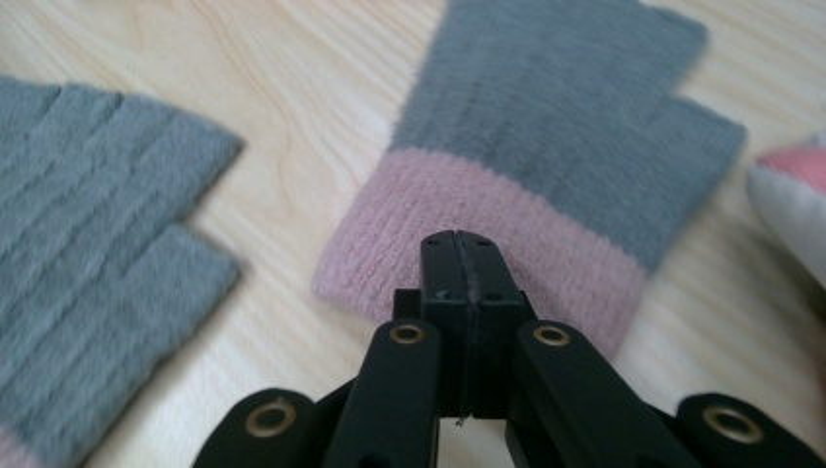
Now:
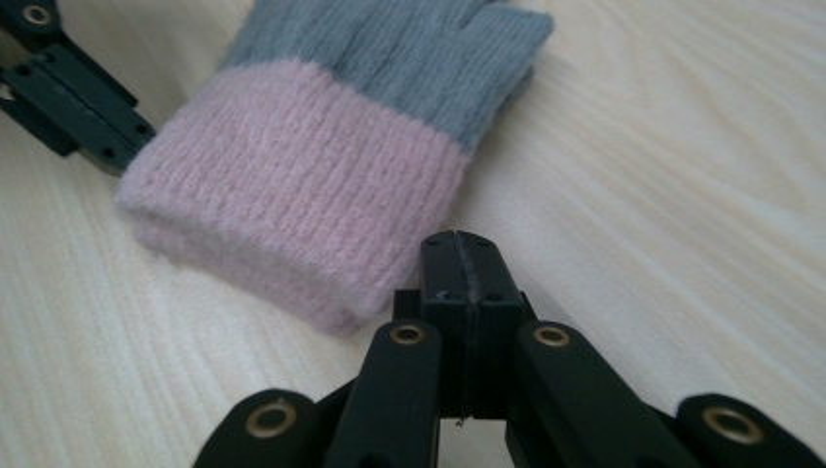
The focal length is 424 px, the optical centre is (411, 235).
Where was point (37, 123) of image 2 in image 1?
moved
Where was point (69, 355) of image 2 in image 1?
out of view
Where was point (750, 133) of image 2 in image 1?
hidden
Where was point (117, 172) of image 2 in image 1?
moved
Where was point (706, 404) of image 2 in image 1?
on the gripper
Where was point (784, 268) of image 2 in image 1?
out of view
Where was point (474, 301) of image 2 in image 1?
on the gripper
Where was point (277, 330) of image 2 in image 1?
out of view
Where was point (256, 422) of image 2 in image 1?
on the gripper
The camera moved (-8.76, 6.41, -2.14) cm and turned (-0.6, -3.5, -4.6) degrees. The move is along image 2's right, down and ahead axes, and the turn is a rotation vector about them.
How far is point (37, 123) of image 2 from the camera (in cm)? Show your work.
Match in image 1: it moved, so can't triangulate
Depth by eye ≈ 12.2 cm
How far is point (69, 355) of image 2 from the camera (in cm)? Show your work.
Match in image 1: out of view, so can't triangulate
Depth by eye ≈ 13.2 cm
